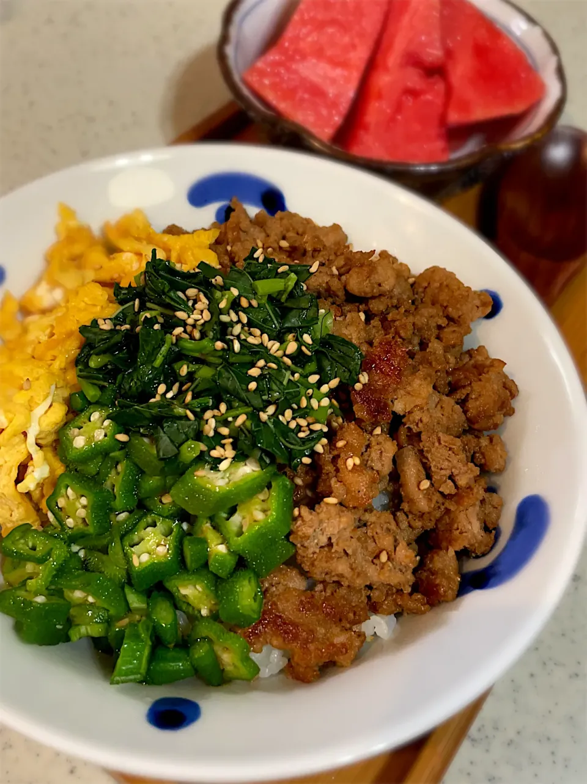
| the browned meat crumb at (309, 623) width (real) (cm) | 3.0 |
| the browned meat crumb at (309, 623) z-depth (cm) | 23.9 |
